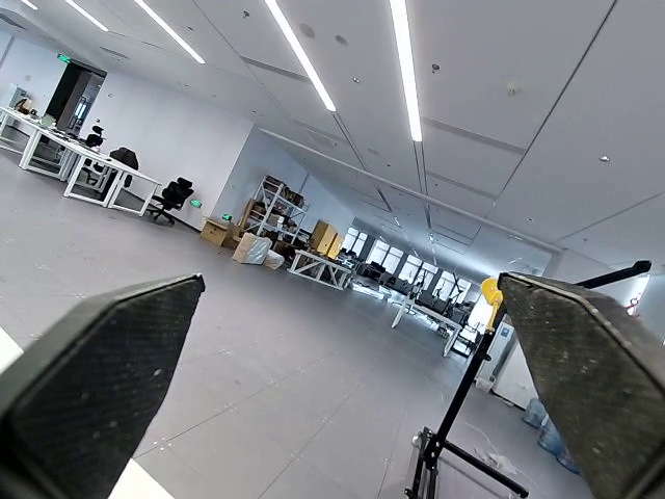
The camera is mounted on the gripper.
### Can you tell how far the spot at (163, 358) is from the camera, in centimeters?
8.2 centimetres

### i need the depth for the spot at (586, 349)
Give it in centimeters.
6.4 centimetres

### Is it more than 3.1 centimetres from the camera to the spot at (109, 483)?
yes

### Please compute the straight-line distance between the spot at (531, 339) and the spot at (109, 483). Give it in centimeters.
10.4 centimetres

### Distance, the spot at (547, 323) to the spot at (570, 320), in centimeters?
0.9 centimetres

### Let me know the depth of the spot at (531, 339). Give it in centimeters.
8.3 centimetres

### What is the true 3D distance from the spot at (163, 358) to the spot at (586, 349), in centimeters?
9.8 centimetres

